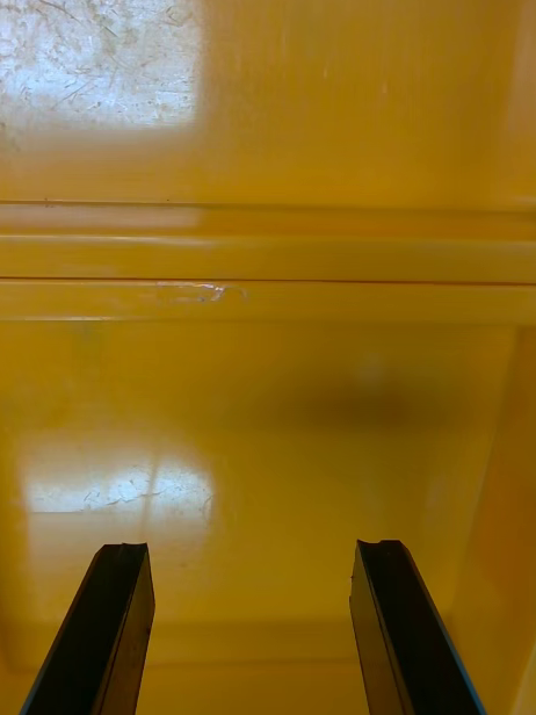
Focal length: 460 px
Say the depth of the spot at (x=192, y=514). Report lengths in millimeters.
The spot at (x=192, y=514) sits about 269 millimeters away.
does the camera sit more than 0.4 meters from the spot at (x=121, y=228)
Nope.
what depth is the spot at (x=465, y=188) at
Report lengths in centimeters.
That's 20.9 centimeters.
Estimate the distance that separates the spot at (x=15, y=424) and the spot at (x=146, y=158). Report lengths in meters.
0.154 meters
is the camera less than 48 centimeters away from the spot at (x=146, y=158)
Yep.
